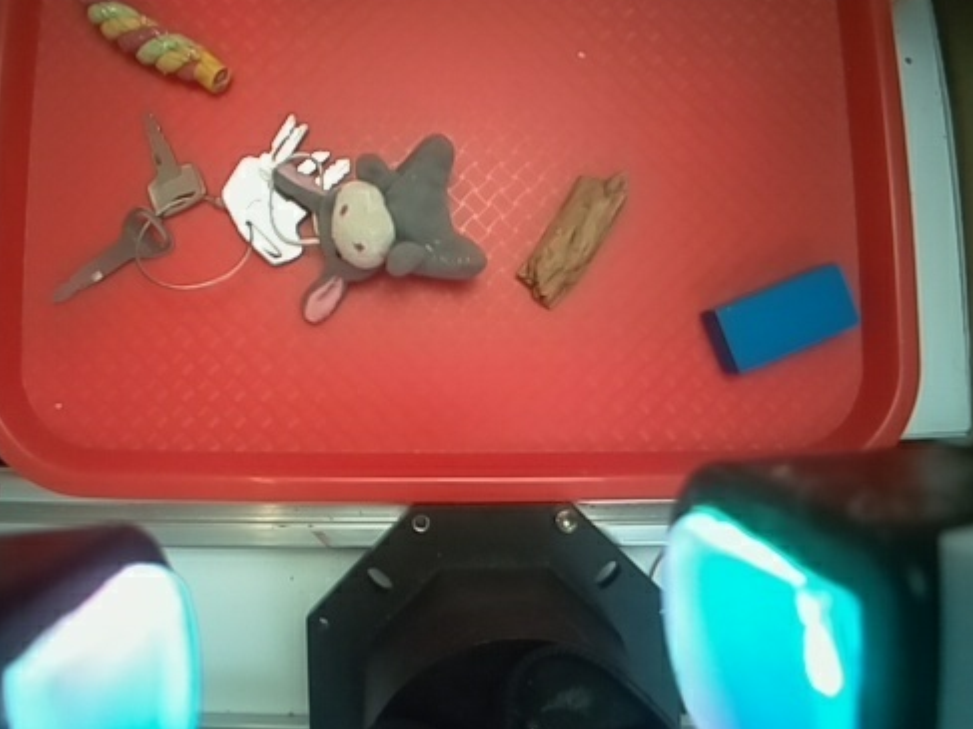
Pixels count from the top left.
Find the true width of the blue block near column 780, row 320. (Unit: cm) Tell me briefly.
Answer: About 3.2 centimeters, judging by the image.
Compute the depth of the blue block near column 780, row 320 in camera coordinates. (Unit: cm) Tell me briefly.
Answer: Around 28.1 centimeters.
